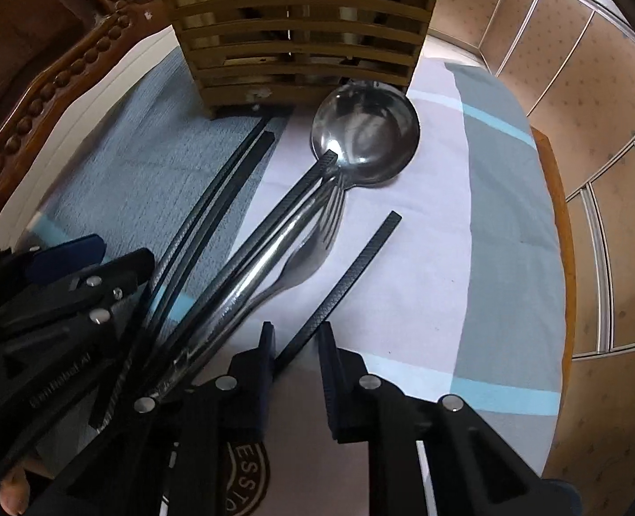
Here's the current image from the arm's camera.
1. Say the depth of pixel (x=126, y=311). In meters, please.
0.12 meters
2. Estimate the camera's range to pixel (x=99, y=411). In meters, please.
0.10 meters
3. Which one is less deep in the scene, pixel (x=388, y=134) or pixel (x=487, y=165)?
pixel (x=388, y=134)
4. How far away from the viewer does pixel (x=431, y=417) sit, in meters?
0.07 meters
